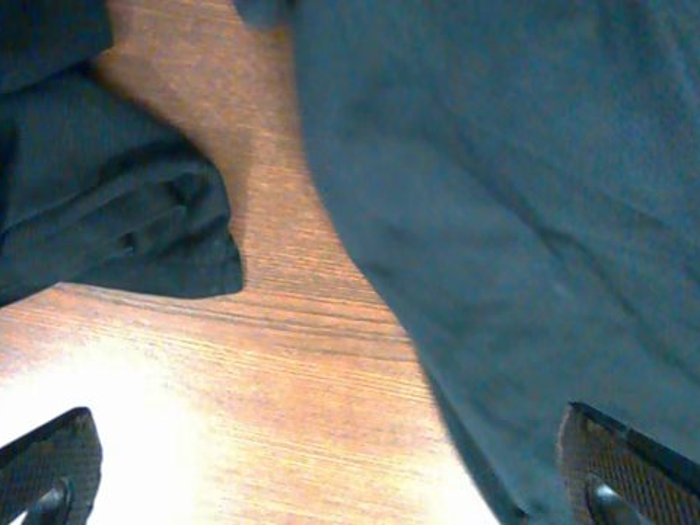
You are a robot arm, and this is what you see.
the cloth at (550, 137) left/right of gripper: right
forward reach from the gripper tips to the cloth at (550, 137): 17.8 cm
